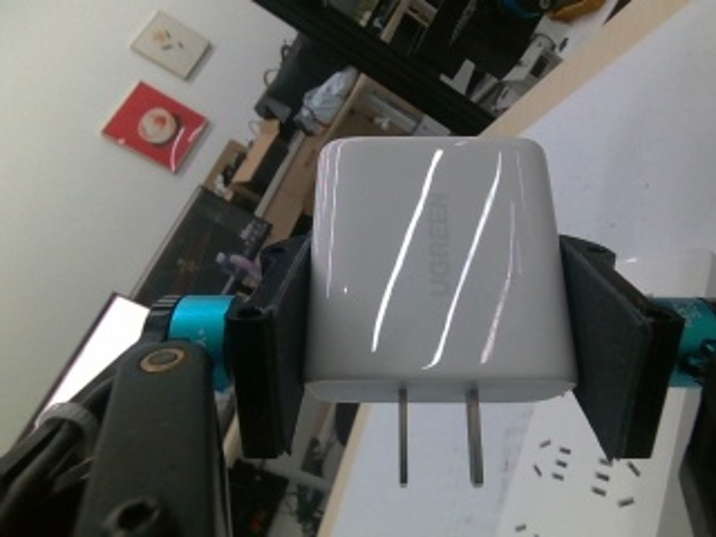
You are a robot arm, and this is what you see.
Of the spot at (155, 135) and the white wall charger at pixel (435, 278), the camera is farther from the spot at (155, 135).
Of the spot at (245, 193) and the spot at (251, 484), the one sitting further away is the spot at (245, 193).
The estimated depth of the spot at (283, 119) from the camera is 10 ft.
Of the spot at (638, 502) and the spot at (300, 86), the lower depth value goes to the spot at (638, 502).
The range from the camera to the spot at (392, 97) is 8 ft.
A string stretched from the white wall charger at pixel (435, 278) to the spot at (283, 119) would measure 11 ft.
